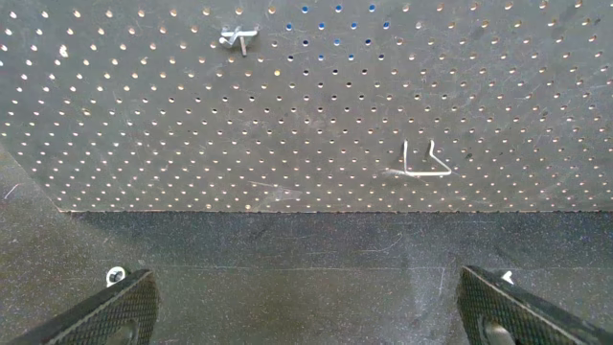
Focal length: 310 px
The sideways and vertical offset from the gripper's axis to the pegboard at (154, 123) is 0.16 metres to the left and 0.02 metres down.
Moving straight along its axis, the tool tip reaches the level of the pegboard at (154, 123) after 0.23 metres.
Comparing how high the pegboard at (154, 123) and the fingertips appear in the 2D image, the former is higher.
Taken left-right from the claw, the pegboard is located 0.16 metres to the left.
